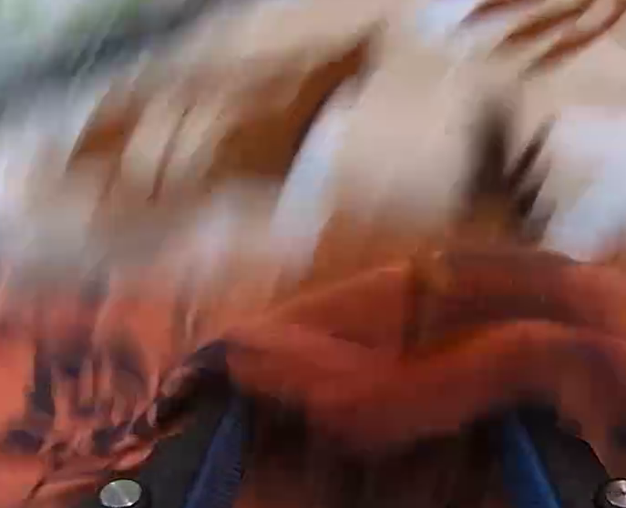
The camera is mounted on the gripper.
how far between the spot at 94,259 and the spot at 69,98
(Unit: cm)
Roughly 14.0 cm in a straight line.

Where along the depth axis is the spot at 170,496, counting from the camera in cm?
Approximately 7.9 cm.

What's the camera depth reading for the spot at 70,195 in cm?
Approximately 22.6 cm.

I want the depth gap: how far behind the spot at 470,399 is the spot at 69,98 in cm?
Roughly 18.7 cm farther from the camera.

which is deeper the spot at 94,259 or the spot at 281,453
The spot at 94,259 sits farther back.

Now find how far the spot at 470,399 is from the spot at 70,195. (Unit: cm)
I'd say 19.0 cm.

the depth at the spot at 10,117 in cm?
30.2 cm.

